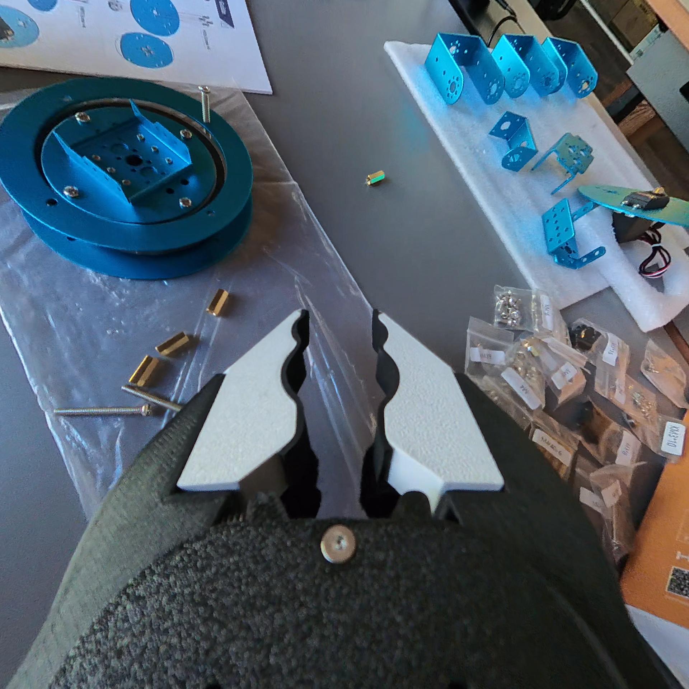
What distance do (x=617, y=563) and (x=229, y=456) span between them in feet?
0.845

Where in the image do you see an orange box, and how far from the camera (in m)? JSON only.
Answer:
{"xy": [652, 559], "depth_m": 0.177}

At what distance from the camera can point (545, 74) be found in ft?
1.098

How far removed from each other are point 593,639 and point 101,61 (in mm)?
342

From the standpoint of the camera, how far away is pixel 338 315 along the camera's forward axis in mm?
188

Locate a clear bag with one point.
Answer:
(112,335)

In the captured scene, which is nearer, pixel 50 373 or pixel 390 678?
pixel 390 678

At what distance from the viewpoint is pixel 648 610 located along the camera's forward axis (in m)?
0.159

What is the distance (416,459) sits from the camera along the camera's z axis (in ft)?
0.221

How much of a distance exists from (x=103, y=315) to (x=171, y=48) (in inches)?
8.53

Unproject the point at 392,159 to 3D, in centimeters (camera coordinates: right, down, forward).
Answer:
(4.1, -15.8, 24.8)

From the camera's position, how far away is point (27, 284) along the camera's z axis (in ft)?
0.474

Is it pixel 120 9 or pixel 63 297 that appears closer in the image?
pixel 63 297

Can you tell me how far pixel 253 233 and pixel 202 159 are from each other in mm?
49

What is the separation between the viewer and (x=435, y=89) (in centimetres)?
29.1

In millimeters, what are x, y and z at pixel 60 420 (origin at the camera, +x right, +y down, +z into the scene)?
(-129, 35, 132)

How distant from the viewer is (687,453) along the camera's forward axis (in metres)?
0.217

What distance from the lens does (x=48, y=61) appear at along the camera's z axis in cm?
18.4

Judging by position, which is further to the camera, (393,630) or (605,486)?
(605,486)
